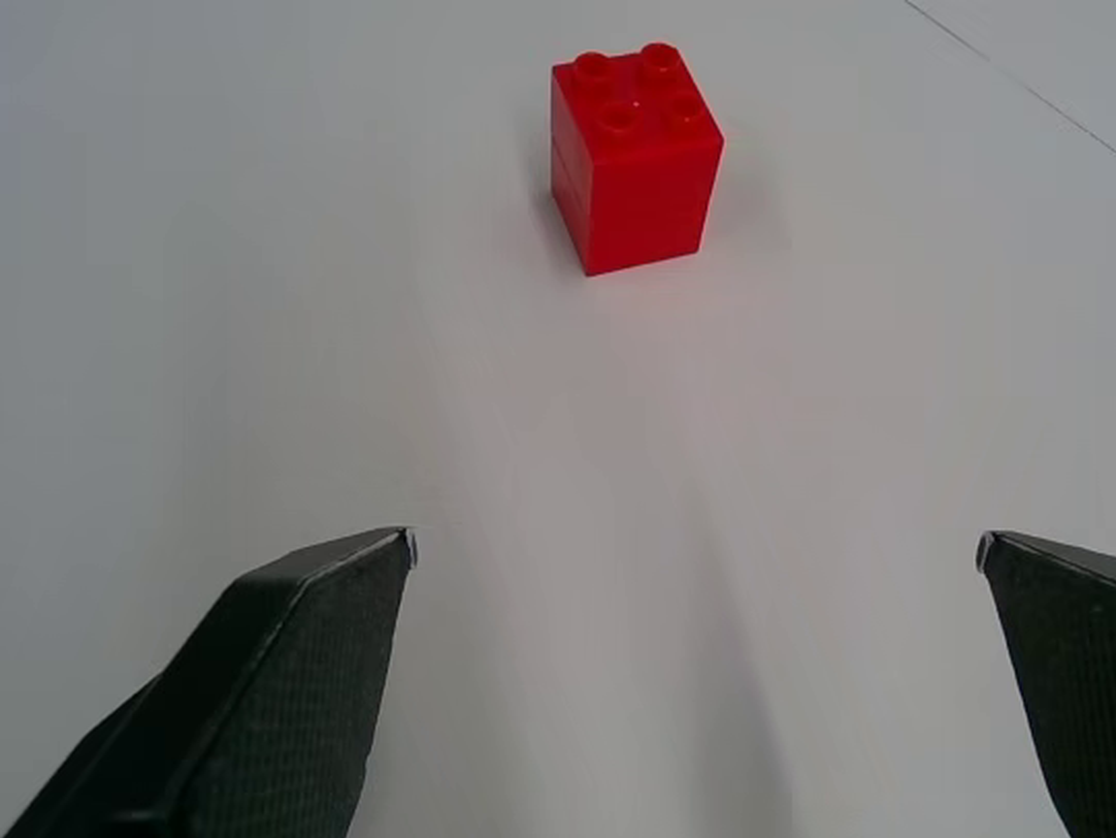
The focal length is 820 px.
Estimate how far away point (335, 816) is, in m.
0.076
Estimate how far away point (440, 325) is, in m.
0.187
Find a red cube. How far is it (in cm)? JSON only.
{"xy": [634, 135], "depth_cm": 17.3}
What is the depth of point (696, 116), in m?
0.174
